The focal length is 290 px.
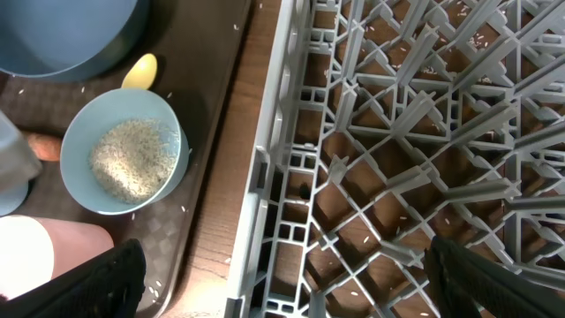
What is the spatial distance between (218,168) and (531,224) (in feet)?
0.942

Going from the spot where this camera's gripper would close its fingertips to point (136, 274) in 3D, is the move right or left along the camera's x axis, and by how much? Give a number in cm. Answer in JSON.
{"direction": "left", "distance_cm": 4.5}

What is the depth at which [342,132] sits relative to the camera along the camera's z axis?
0.904 feet

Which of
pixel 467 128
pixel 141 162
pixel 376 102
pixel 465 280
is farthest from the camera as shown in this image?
pixel 141 162

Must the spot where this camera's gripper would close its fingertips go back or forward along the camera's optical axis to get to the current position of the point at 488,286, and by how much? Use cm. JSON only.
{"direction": "back", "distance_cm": 2.7}

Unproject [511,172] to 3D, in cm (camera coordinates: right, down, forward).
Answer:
(20.4, 1.3, 24.9)

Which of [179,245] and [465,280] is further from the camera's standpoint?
[179,245]

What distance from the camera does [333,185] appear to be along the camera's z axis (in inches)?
10.78

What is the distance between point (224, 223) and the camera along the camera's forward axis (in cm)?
28.3

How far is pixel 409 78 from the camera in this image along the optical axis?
26.3 centimetres

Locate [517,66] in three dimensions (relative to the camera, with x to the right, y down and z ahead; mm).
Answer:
(223, -85, 265)

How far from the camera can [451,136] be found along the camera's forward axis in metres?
0.260

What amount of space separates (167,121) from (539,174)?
1.142ft

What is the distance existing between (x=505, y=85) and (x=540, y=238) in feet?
0.453

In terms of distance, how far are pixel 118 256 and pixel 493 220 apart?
0.294m

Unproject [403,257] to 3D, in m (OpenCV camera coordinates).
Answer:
(0.082, 0.066, 0.189)

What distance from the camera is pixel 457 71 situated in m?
0.287

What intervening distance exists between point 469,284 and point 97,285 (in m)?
0.097

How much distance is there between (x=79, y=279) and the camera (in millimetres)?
66

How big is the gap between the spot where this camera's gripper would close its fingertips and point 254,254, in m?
0.111

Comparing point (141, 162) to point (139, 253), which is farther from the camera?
point (141, 162)

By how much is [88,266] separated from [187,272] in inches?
8.87

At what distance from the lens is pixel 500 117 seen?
195 millimetres

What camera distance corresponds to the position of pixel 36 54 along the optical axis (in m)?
0.348

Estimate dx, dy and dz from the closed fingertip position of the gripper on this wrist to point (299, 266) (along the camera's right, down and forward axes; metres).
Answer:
(0.019, 0.065, 0.167)

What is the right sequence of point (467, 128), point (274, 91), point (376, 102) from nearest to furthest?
point (274, 91), point (467, 128), point (376, 102)

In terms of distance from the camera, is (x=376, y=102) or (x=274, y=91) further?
(x=376, y=102)
